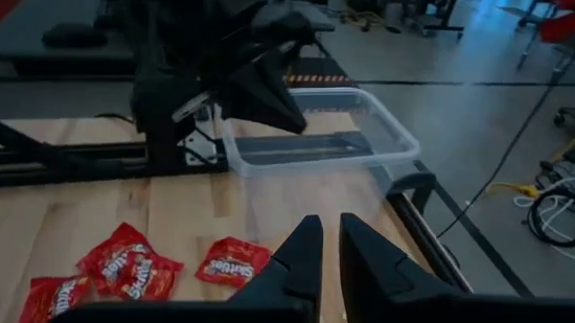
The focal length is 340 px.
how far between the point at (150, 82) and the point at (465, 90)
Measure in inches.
132.6
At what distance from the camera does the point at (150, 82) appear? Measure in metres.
0.424
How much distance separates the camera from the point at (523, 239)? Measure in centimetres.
174.1
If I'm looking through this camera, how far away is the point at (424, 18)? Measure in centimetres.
465.0
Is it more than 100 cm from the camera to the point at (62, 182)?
No
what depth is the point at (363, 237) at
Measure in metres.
0.085
